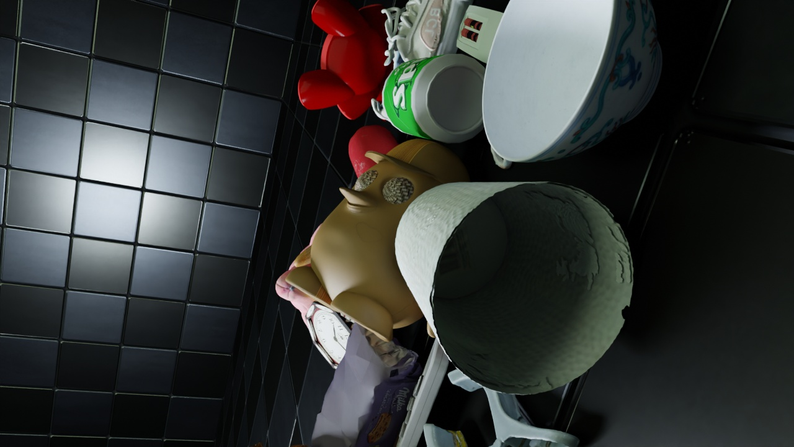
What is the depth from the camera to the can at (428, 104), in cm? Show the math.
Opposite edges: (371, 102), (481, 102)
True span parallel to the image plane ≈ 11.9 cm
Span in the image = 481 − 371 = 110 px
Focal length ≈ 570 px
Depth = focal length × true span ÷ span in the image = 570 × 11.9 ÷ 110 = 61.7 cm
